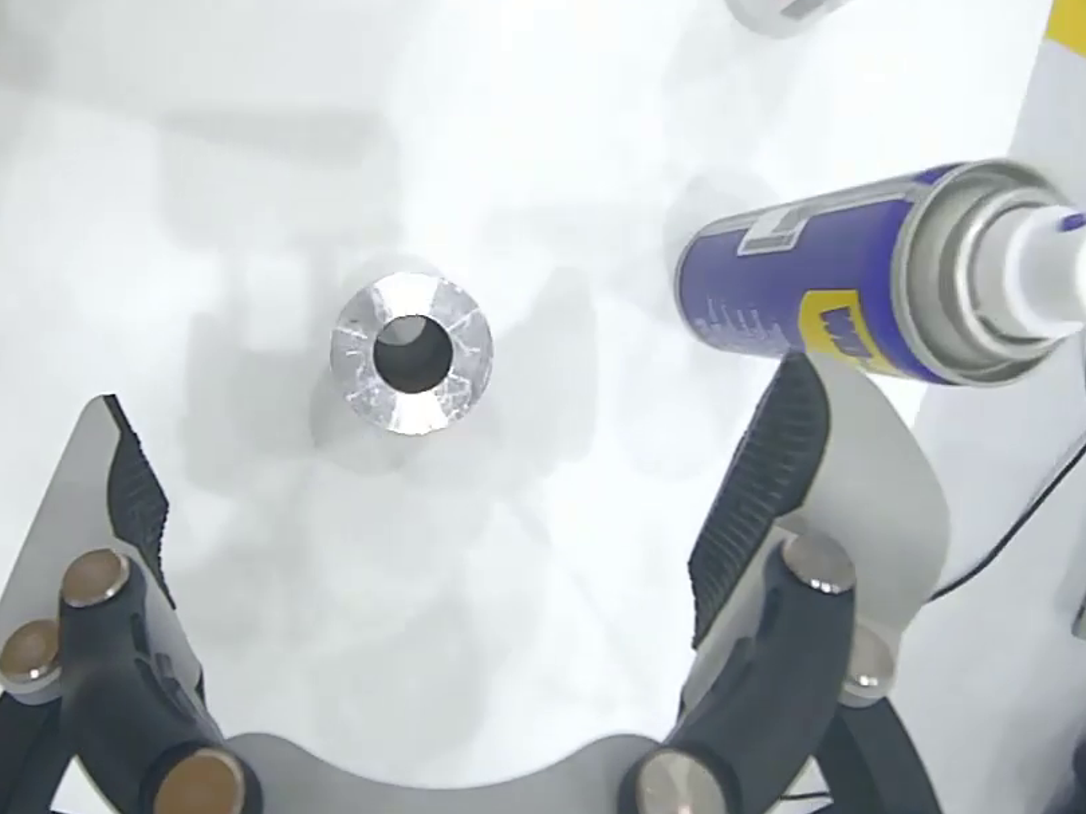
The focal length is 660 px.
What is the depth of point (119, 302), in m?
0.191
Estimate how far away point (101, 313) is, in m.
0.190
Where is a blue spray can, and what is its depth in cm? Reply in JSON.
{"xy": [952, 274], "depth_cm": 11.4}
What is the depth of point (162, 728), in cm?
6.4
